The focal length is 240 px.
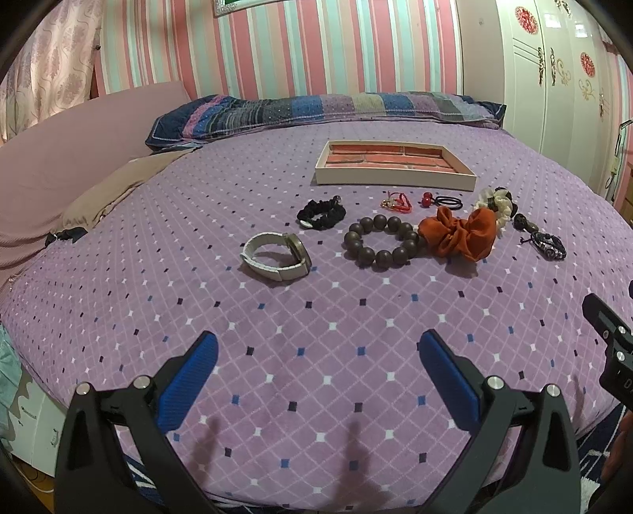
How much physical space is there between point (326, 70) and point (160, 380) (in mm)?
2017

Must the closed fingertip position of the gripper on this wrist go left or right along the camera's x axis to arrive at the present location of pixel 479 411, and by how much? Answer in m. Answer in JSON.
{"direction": "right", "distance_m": 0.052}

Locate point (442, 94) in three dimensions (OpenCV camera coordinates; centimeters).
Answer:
(89.0, -117.1, 126.5)

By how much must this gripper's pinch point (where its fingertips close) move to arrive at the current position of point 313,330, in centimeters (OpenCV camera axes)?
(-0.3, 3.2, 9.3)

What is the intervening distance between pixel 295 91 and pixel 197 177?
1.402 metres

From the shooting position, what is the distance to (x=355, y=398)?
17.3 cm

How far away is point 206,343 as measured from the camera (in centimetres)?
9.8

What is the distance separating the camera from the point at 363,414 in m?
0.162

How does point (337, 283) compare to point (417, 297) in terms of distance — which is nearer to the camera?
point (417, 297)

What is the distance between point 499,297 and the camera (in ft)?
0.696

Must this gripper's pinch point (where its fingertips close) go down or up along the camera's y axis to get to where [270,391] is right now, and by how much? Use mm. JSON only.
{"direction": "down", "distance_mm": 78}

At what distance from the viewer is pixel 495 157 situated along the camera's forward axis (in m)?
0.601

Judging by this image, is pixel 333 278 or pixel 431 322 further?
pixel 333 278

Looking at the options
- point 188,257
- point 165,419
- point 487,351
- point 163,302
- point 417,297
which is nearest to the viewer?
point 165,419

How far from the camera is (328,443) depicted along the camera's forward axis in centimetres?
14.8

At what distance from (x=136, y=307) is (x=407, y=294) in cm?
33.4

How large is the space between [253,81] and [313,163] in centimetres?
156.2

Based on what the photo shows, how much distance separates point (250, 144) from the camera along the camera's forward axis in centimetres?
91.7

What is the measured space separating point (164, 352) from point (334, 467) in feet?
0.657

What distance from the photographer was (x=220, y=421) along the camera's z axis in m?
0.164

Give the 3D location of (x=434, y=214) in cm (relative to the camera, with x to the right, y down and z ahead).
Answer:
(18.5, -7.2, 34.9)

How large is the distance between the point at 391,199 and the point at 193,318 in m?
0.352

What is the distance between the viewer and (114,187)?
713mm

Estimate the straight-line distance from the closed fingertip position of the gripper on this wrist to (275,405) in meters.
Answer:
0.103

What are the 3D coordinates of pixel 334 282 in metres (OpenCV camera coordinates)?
(0.019, 0.024, 0.262)

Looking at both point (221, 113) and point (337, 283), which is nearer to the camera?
point (337, 283)

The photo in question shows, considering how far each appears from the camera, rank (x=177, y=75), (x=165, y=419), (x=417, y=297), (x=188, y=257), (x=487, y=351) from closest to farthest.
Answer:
(x=165, y=419)
(x=487, y=351)
(x=417, y=297)
(x=188, y=257)
(x=177, y=75)
